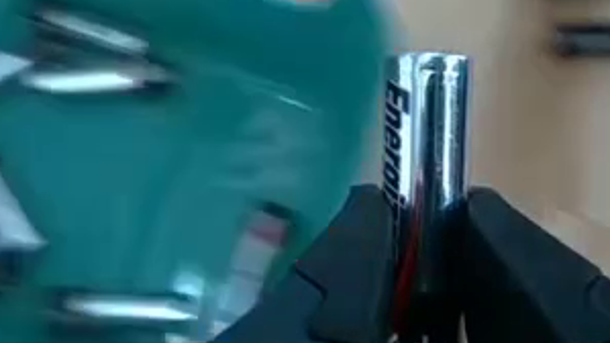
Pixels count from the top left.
Which of the silvery battery at (427, 211) and the point at (270, 241) is at the front, depth-wise? Answer in JSON. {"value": "silvery battery at (427, 211)"}
Length of the straight line joining the silvery battery at (427, 211) and the point at (188, 86)? In cm, please. Answer in JSON. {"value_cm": 18.3}
I need the actual distance from the point at (270, 241) to the point at (339, 135), not the on-screen one. In cm, please. Answer in JSON. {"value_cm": 4.7}
What's the z-distance of the point at (441, 199) from the camera? In cm, please. Answer in JSON. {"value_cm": 9.4}
Which is nearest the camera out of the point at (574, 264) and the point at (602, 101)? Answer in JSON. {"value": "point at (574, 264)"}
How far away from the viewer does the point at (339, 135) sit? In cm, please. Answer in JSON. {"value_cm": 25.4}
Depth of the point at (188, 86) from the viewer? In cm, please. Answer in JSON. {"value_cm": 26.2}
Checking: how far is the point at (156, 109) from my camera right now? In cm, please. Answer in JSON. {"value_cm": 26.0}
